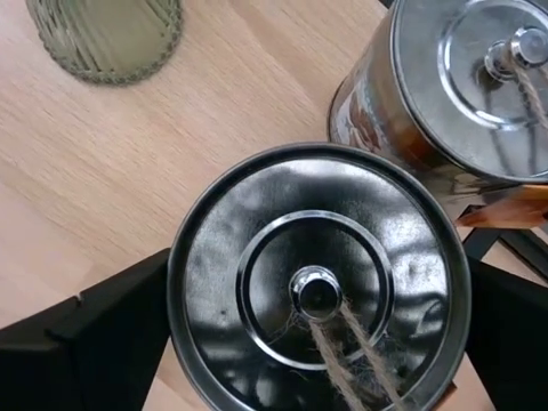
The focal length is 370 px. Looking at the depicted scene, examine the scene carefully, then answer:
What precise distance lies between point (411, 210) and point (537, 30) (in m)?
0.061

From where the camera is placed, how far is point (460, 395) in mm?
331

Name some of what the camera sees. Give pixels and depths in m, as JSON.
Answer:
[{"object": "silvery cup", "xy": [314, 284], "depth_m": 0.088}]

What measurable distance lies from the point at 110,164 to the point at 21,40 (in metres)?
0.075

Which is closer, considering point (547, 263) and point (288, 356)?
point (288, 356)

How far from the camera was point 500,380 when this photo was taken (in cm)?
8.1

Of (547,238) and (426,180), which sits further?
(547,238)

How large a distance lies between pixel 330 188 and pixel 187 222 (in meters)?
0.036

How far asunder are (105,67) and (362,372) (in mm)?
168

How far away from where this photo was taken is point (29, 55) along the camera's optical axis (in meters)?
0.179

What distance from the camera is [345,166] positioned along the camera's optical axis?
0.093 meters

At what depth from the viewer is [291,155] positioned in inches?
3.75

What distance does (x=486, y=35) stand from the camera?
100 millimetres

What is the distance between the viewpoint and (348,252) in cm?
9.1

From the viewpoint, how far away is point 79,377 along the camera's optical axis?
0.061 meters

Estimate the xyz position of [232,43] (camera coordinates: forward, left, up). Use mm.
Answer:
(184, 21, 81)

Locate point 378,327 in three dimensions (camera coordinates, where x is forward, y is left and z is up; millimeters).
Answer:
(89, -25, -29)

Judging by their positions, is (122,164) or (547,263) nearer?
(122,164)
